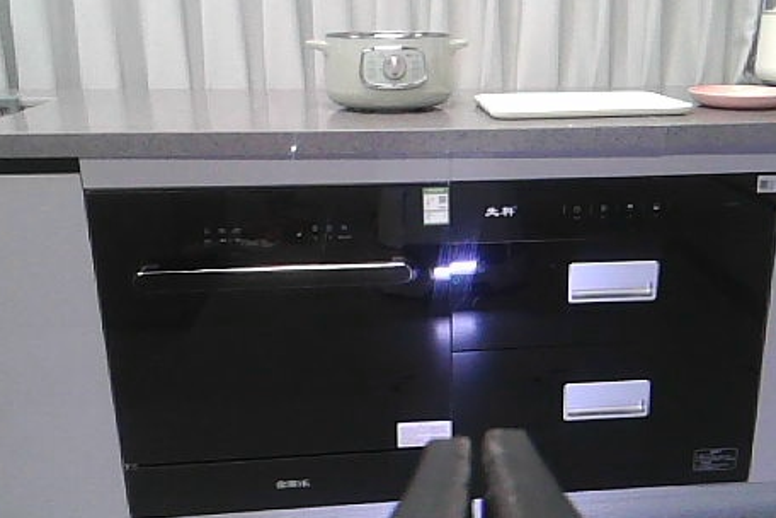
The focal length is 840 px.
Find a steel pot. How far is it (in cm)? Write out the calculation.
Position in the image: (375, 70)
Edges: (387, 33), (387, 109)
Apparent span = 109 − 33 = 76 px
True span ≈ 13.2 cm
Distance from the camera = focal length × true span / apparent span = 840 × 13.2 / 76 = 145.9 cm
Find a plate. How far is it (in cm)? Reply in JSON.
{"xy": [722, 96], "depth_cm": 158.0}
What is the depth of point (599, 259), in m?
1.49
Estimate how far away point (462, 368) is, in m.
1.53
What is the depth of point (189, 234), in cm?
138.4
